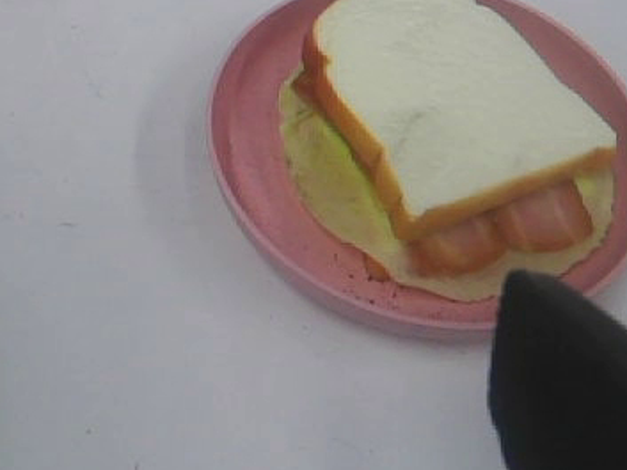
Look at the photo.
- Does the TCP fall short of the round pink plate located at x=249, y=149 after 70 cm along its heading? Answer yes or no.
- No.
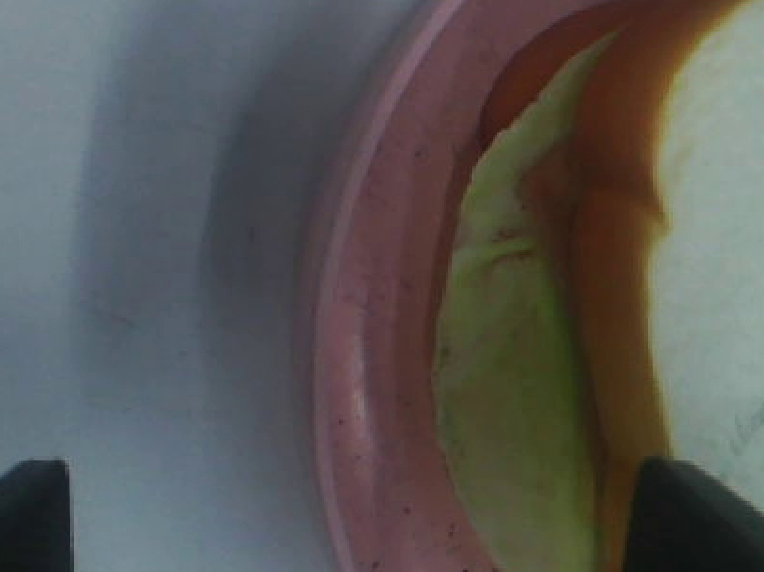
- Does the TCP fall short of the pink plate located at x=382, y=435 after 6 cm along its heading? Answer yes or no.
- Yes.
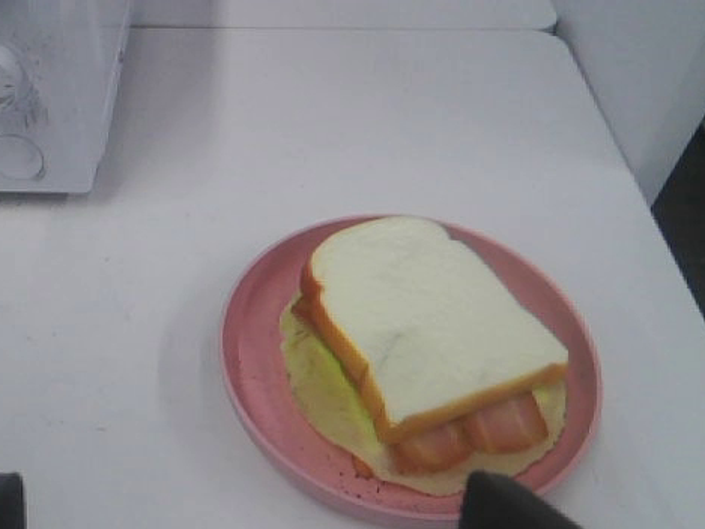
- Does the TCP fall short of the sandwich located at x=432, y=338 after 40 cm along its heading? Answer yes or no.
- No.
